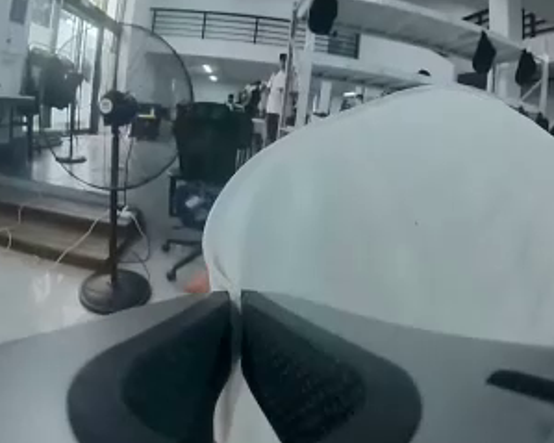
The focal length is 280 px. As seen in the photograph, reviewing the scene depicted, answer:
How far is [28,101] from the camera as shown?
2.497 m

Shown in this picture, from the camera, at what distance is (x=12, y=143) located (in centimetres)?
255.7

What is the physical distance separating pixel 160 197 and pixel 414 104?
2534 millimetres

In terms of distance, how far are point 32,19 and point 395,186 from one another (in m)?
4.788

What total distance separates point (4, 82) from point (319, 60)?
3849 millimetres

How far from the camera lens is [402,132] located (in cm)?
17.1

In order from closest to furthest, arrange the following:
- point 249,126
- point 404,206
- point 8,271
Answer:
point 404,206
point 8,271
point 249,126

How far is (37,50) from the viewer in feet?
8.639

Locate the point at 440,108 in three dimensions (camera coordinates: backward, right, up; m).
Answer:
(-0.179, 0.118, 0.073)

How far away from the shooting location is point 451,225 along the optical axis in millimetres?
188

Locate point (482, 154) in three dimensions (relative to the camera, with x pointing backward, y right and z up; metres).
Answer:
(-0.186, 0.152, 0.040)

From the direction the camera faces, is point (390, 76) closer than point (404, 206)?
No

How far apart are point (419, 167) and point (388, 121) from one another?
38 mm

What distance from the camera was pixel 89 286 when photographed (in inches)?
60.37

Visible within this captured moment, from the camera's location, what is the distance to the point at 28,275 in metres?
1.457

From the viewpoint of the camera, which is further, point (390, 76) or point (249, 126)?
point (249, 126)

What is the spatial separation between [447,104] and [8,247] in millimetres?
2551

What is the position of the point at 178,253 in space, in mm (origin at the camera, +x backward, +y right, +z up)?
(-2186, -767, -271)

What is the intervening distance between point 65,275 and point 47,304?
308 millimetres

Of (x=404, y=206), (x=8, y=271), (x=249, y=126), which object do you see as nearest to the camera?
(x=404, y=206)

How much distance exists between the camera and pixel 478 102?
181 mm

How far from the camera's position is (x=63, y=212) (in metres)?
1.954
